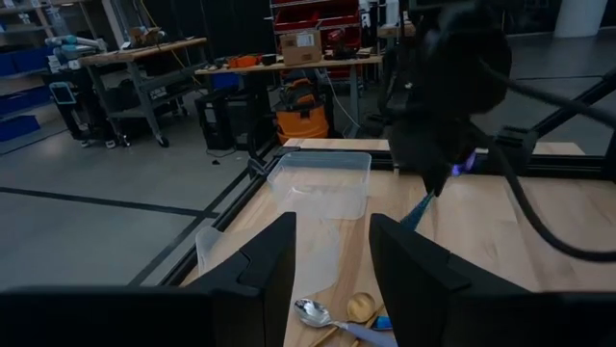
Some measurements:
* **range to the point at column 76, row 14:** 4619 mm
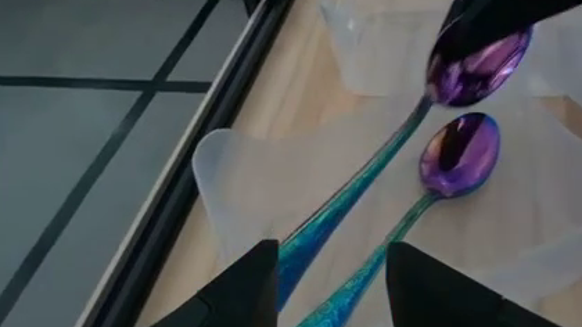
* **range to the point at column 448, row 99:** 232 mm
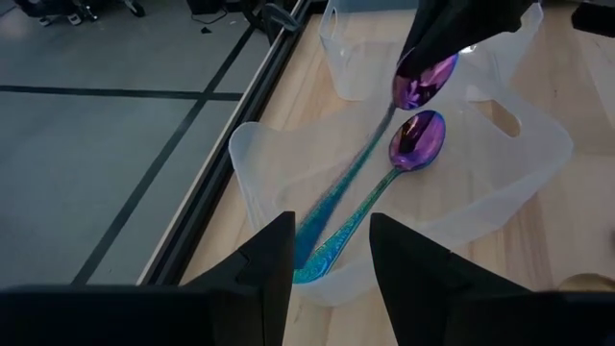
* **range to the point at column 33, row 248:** 1413 mm
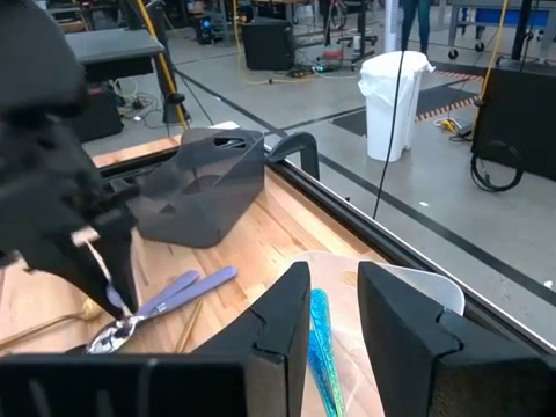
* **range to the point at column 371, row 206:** 1937 mm
